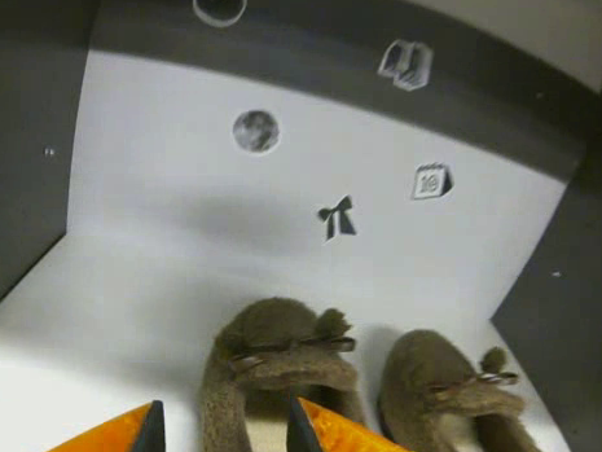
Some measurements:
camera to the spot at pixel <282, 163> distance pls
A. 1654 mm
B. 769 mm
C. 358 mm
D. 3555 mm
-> C
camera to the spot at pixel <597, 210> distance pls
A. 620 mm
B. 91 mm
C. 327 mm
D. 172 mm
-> C
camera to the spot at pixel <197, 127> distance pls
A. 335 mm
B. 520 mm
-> A
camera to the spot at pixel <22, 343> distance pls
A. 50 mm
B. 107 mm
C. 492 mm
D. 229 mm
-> D
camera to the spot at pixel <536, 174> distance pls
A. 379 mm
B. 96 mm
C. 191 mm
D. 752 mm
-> A
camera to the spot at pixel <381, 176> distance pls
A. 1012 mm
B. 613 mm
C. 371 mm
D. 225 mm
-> C
